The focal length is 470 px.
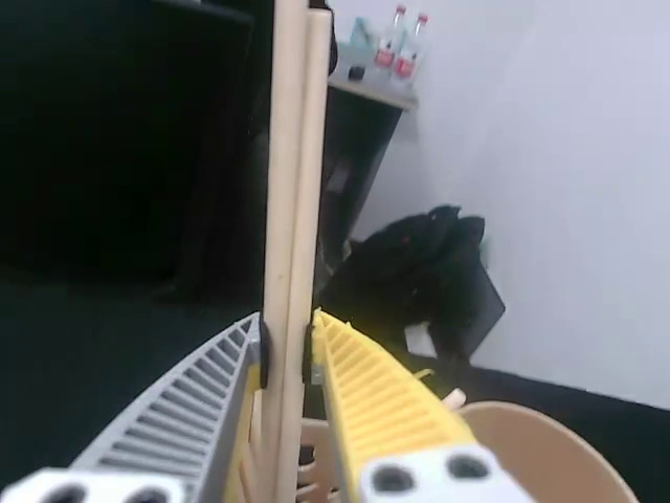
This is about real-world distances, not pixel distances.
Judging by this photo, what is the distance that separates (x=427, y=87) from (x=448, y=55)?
105mm

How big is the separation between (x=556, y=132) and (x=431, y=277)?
1.634 ft

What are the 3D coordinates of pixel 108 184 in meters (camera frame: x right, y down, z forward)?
(-0.275, -0.077, 0.611)

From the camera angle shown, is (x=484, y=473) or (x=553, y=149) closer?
(x=484, y=473)

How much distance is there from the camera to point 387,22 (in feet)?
4.41

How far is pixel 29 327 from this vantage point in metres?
0.36

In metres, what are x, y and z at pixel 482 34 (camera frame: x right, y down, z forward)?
(0.452, -0.600, 1.360)

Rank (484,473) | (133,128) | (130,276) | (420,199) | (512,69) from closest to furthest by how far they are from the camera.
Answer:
(484,473) < (133,128) < (130,276) < (512,69) < (420,199)

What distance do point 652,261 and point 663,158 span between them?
0.565ft

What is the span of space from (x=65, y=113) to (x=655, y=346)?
88.8 cm

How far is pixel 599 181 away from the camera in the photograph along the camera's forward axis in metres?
0.94

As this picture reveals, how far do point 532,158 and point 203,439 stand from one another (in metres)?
1.26

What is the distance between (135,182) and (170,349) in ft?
0.99

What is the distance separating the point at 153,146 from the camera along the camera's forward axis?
58.6 cm

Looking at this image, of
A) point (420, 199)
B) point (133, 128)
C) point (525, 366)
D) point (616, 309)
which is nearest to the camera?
point (133, 128)

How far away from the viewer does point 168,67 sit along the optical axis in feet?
1.77

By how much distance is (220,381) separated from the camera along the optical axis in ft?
0.32

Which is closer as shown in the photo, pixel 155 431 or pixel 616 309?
pixel 155 431

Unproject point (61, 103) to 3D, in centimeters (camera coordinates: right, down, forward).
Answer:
(-30.1, -16.3, 55.0)

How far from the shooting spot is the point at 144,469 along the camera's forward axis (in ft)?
0.24

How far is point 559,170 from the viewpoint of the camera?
107.4 cm

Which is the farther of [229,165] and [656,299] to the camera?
[656,299]

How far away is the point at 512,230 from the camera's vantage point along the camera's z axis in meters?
1.23
